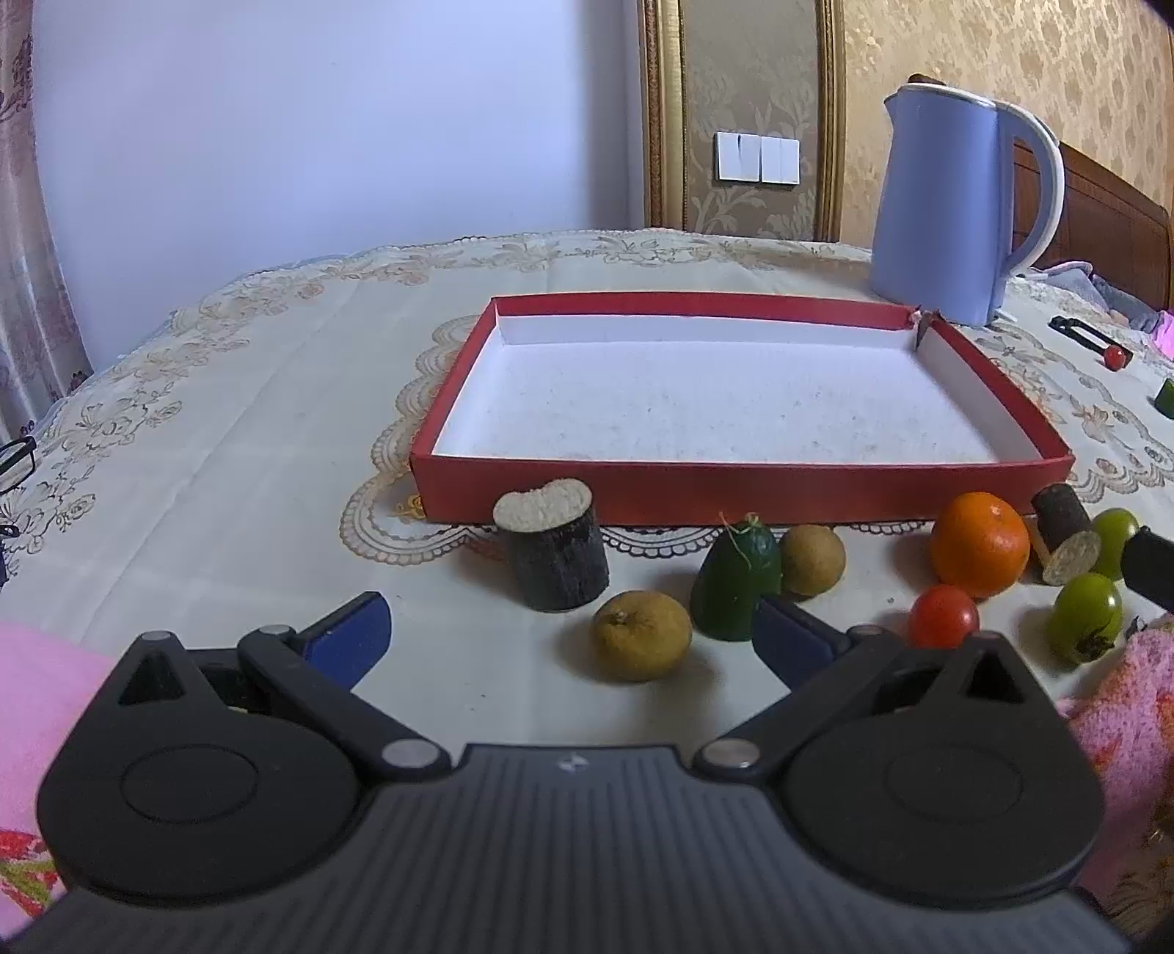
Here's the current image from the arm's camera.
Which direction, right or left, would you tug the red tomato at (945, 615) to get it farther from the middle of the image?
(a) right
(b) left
a

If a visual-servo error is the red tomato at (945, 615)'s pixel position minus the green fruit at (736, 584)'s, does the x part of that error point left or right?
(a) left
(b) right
b

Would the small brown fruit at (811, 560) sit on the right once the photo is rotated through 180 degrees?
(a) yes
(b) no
b

